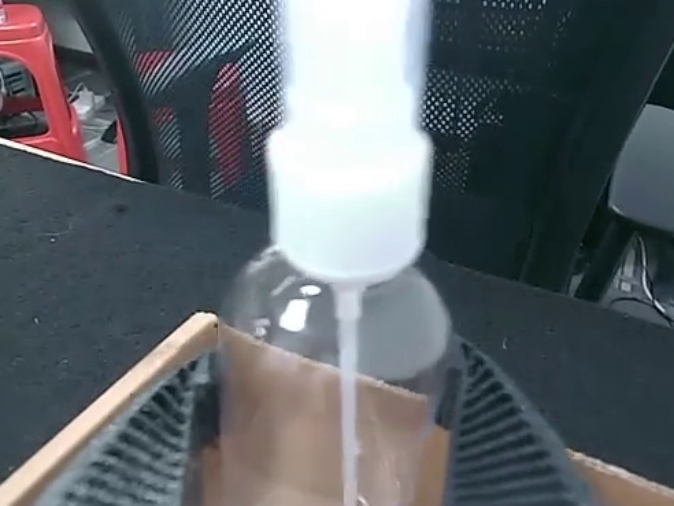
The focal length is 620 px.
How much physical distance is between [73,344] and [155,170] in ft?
1.274

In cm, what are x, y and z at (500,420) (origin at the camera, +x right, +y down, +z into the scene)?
(2.8, 2.9, 10.8)

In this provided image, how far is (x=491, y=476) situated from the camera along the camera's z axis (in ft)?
0.309

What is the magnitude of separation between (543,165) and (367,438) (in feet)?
1.229

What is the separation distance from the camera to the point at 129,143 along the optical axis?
593 mm

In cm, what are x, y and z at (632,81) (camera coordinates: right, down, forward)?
(17.8, -10.3, 38.2)

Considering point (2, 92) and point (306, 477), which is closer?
point (306, 477)

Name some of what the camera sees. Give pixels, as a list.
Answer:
- clear bottle (340, 331)

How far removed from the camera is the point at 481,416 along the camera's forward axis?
0.108 meters

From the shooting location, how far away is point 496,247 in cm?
50.7

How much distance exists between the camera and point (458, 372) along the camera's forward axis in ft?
0.385

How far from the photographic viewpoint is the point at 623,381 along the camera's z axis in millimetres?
237

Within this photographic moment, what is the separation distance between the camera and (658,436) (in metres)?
0.217

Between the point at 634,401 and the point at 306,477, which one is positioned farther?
the point at 634,401

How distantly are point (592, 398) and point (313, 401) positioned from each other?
0.158 m

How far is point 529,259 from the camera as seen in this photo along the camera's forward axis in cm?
50.6

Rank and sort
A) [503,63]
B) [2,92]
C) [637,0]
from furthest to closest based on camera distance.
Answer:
[2,92] → [503,63] → [637,0]

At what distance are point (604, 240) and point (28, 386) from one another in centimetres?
56.9
